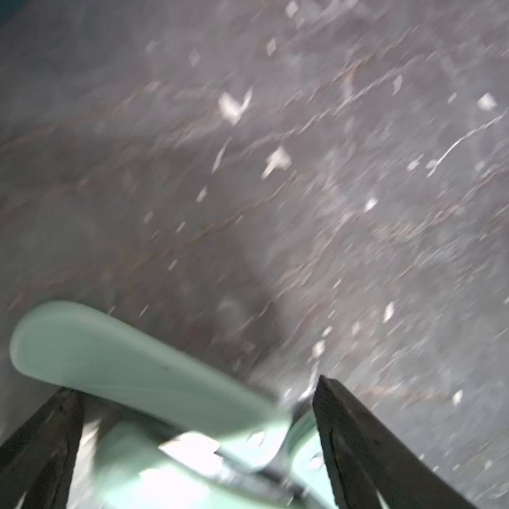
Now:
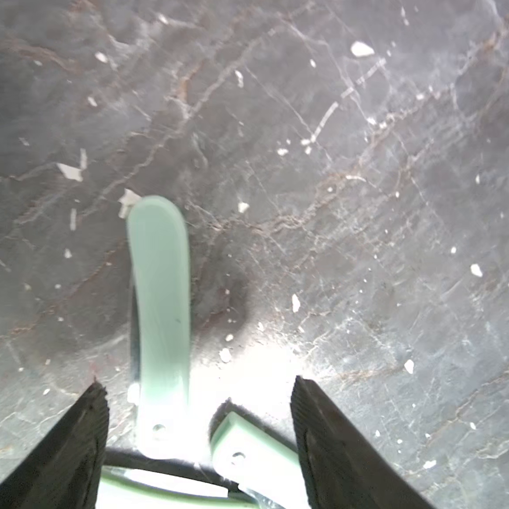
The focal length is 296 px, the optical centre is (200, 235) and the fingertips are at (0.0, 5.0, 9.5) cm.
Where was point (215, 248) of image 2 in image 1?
[339, 236]
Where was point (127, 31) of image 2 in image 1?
out of view
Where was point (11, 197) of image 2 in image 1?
[163, 109]
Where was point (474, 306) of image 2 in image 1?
out of view
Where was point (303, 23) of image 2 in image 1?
[455, 59]
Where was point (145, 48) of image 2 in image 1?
[333, 17]
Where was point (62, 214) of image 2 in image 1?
[210, 148]
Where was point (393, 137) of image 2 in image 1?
[491, 186]
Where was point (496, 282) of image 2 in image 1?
out of view
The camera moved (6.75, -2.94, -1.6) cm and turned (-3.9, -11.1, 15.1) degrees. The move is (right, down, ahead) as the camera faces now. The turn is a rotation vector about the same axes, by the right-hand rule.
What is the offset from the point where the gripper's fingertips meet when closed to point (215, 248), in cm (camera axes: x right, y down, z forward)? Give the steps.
In image 1: (339, 236)
Lens distortion: small
Without the rotation = (339, 236) rotated by (3.9, 11.1, -15.1) degrees = (409, 166)
Disparity in x = 409 − 215 = 194 px
Pixels from centre = 409 − 200 = 209 px
Depth = (focal length × move right − pixels from centre × move ahead) ÷ disparity = (296 × 6.75 − 209 × (-1.6)) ÷ 194 = (1998 − (-334.4)) ÷ 194 = 2332.4 ÷ 194 = 12.0 cm
Right of the camera = (x − centre x) × depth ÷ focal length = (215 − 200) × 12.0 ÷ 296 = 0.6 cm
Down from the camera = (y − centre y) × depth ÷ focal length = (248 − 235) × 12.0 ÷ 296 = 0.5 cm
From the fingertips = (right, down, depth) − fingertips = (0.6, 0.5, 12.0) − (0.0, 5.0, 9.5) = (0.6, -4.5, 2.5) cm
Would closing now pinch that exact spot? no
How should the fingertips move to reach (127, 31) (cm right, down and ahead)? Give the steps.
In image 1: out of view, so can't triangulate
Depth by eye ≈ 11.0 cm
Right of the camera ≈ -2.7 cm
Down from the camera ≈ -7.1 cm
From the fingertips = (right, down, depth) − fingertips = (-2.7, -7.1, 11.0) − (0.0, 5.0, 9.5) = (-2.7, -12.1, 1.5) cm
Would closing now pinch that exact spot? no
